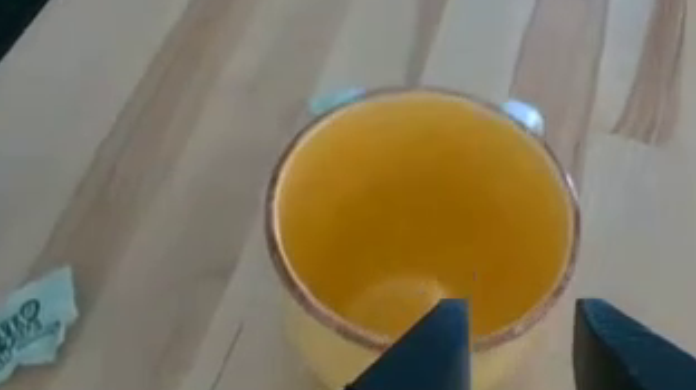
Give an estimate of the distance between the surface at (16, 108) and the cup at (420, 228). [centimeters] Number only. -> 19.7
The surface at (16, 108): how much farther than the surface at (351, 181)? [centimeters] Number only. -> 11.5
What's the depth of the cup at (420, 228) in this frame? [centimeters] Number only. -> 26.1
What's the range from the camera to the surface at (70, 277)? [centimeters] Number only. -> 29.4
